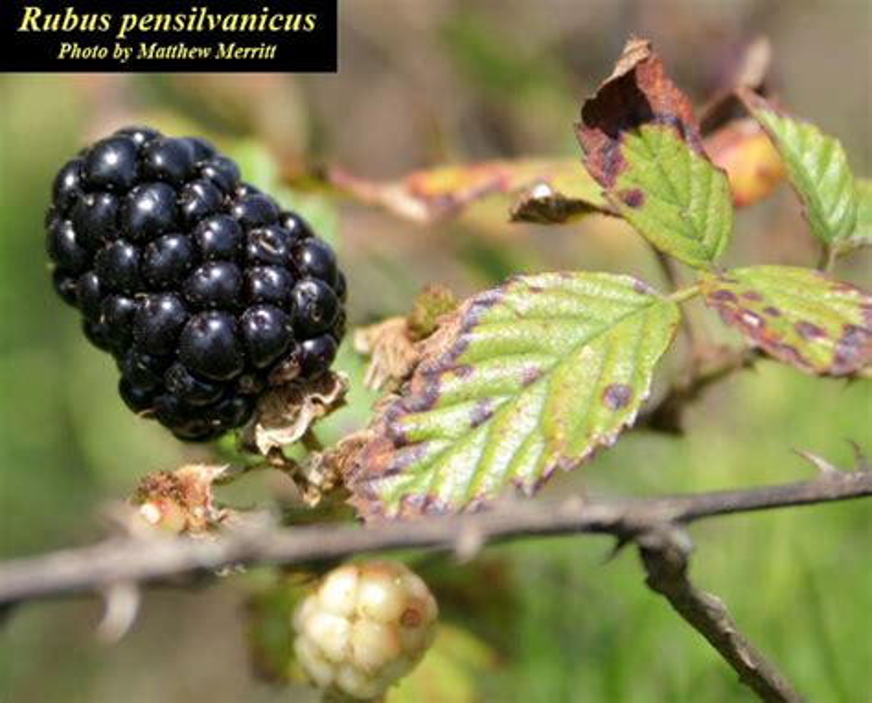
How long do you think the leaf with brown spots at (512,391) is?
Estimated 2.0 centimeters.
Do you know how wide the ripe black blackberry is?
Just about 1.3 centimeters.
